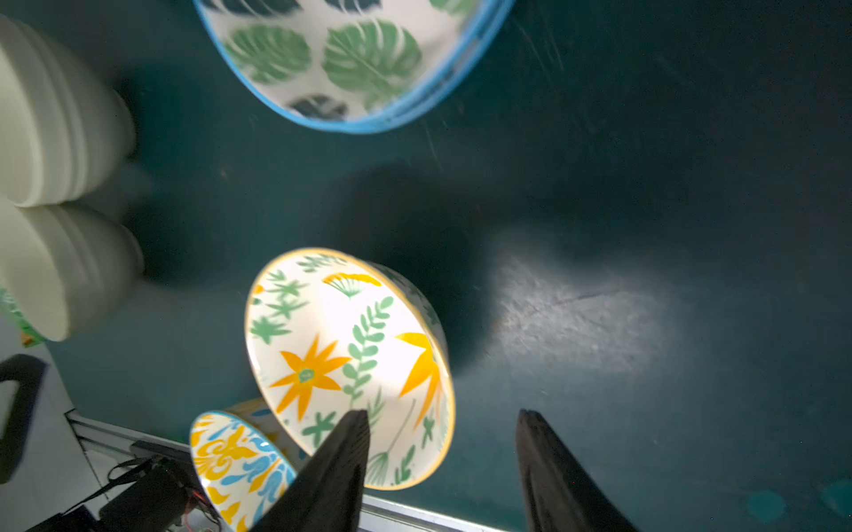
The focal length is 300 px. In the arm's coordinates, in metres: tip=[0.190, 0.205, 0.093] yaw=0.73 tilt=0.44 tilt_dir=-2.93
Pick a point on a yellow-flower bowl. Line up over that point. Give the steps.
Yellow-flower bowl: pixel (345, 360)
Spot straight below the gripper: (488, 318)
Error right in the picture ≈ -0.083 m
Error up in the picture ≈ -0.030 m
Picture right, in the arm's axes = (cos(yaw), sin(yaw)) = (cos(0.73), sin(0.73)) = (0.745, 0.667)
Picture up, in the arm's axes = (-sin(yaw), cos(yaw)) = (-0.667, 0.745)
Move = error right × picture right + error up × picture up = -0.083 × (0.745, 0.667) + (-0.030) × (-0.667, 0.745) = (-0.042, -0.078) m
Goal = tip + move = (0.190, 0.205) + (-0.042, -0.078) = (0.148, 0.127) m
Distance to move = √((-0.042)² + (-0.078)²) = 0.089 m
Lined up before the move (within 0.02 m)? 0.089 ≥ 0.02, so no
